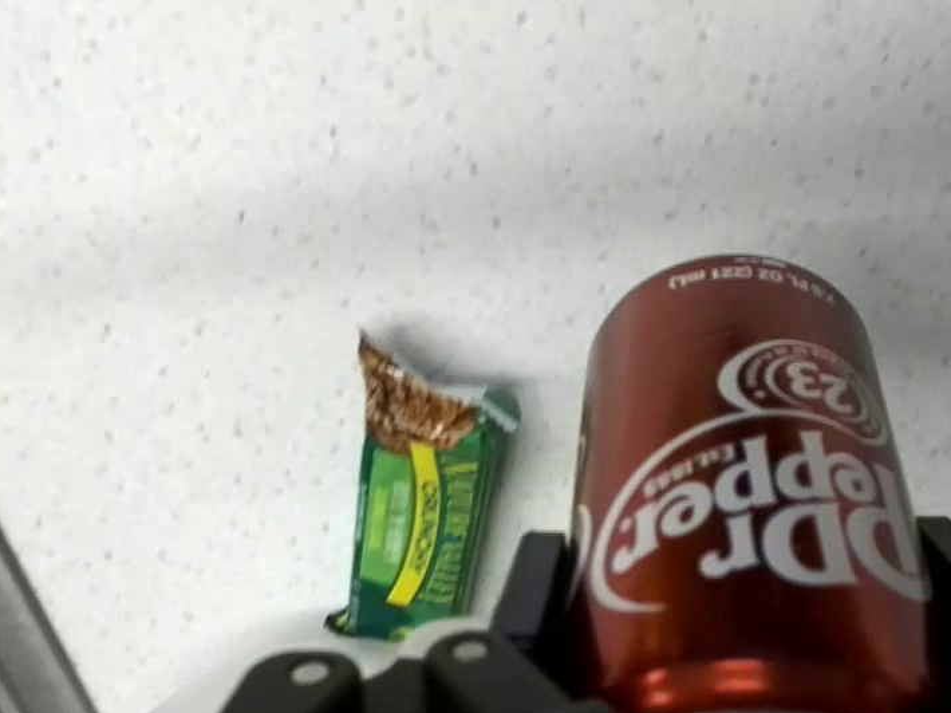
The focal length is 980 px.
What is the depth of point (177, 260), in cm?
30.5
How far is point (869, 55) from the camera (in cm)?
25.6
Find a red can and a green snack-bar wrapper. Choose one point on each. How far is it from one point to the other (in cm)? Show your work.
Red can: at (749, 580), depth ≈ 13.0 cm
Green snack-bar wrapper: at (440, 426), depth ≈ 30.2 cm
Difference in the image plane ≈ 6.7 cm
Depth difference = 30.2 − 13.0 = 17.2 cm
Distance = √(difference in the image plane² + depth difference²) = √(6.7² + 17.2²) = 18.5 cm
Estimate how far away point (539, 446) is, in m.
0.33
